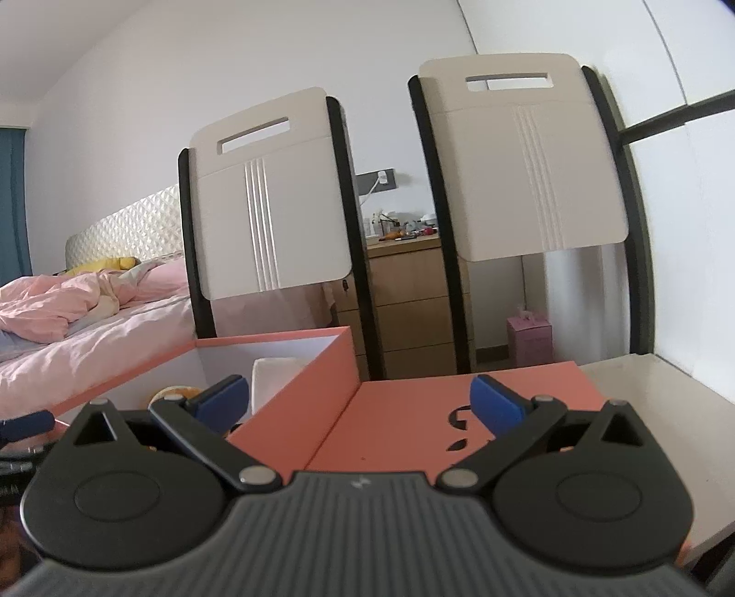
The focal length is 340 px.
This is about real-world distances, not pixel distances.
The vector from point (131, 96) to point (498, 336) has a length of 236.6 centimetres.
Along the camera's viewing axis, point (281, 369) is 32.2 centimetres out.
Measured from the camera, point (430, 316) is 95.7 centimetres away.
